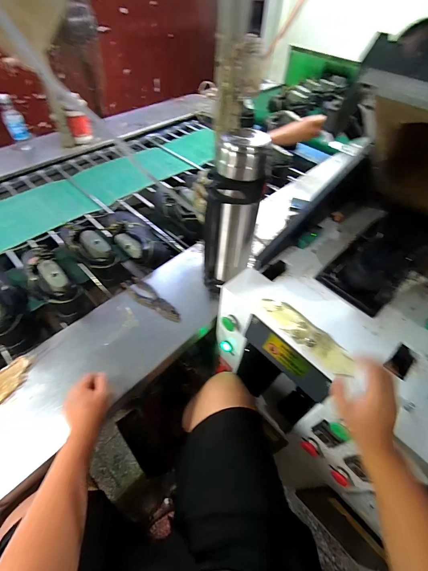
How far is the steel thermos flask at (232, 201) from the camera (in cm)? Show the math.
Edge pixels: (249, 129), (215, 291)
Actual size ≈ 39.7 cm
Size in the image = sqrt((249 - 215)^2 + (291 - 129)^2) = 166 px
Focal length ≈ 270 px
Depth = focal length * actual size / size in the image = 270 * 39.7 / 166 = 64.6 cm
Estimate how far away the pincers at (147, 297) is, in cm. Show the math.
Edge pixels: (132, 280), (178, 322)
Actual size ≈ 17.1 cm
Size in the image = sqrt((178 - 132)^2 + (322 - 280)^2) = 62 px
Depth = focal length * actual size / size in the image = 270 * 17.1 / 62 = 74.5 cm
